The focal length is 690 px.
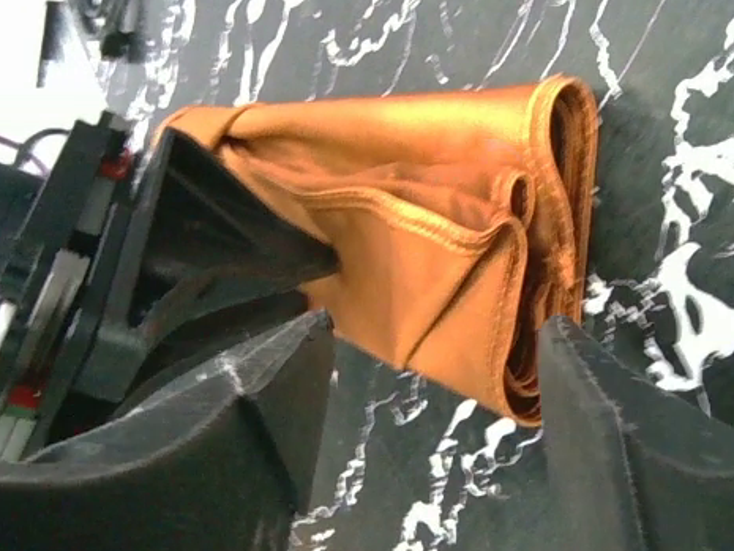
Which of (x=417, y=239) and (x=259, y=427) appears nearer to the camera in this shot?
(x=259, y=427)

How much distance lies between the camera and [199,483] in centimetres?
7.5

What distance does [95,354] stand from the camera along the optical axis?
0.17 meters

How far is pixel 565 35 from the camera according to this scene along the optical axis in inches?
7.11

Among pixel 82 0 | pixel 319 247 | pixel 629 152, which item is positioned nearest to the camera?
pixel 629 152

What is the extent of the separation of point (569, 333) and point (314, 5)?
215 mm

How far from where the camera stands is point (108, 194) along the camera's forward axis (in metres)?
0.21

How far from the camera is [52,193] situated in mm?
187

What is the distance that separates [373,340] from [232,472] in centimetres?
15.1

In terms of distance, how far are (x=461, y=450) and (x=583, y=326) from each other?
7.1cm

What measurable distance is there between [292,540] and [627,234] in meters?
0.11

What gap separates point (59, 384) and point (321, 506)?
168 mm

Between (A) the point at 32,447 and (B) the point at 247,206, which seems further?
(B) the point at 247,206

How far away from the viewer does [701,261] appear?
0.15m

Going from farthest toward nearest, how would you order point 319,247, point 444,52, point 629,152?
1. point 319,247
2. point 444,52
3. point 629,152

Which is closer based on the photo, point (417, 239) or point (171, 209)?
point (417, 239)

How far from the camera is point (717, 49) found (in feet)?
0.47

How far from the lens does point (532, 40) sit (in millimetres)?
190

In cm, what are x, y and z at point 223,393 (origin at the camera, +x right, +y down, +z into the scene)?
(-2.0, 1.7, 10.1)

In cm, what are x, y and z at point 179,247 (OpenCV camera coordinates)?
(-5.7, -0.9, 22.2)

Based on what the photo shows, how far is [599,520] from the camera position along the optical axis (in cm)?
7.8

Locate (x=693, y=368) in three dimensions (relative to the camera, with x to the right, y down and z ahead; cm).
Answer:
(7.9, 2.3, 15.7)

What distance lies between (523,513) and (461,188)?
0.335 feet
